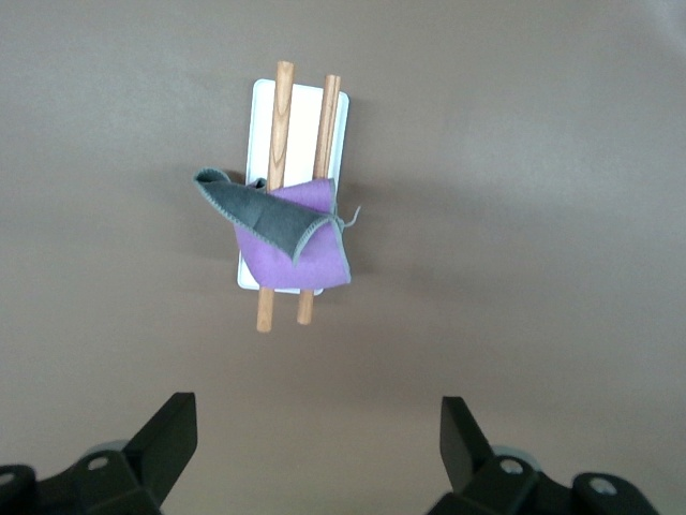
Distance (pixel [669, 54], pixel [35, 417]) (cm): 90.6
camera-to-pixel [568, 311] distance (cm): 57.4
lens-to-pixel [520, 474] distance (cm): 10.1
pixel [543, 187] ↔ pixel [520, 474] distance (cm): 49.5
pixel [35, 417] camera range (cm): 52.4
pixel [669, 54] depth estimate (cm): 50.1
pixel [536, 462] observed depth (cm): 63.3
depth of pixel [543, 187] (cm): 52.5
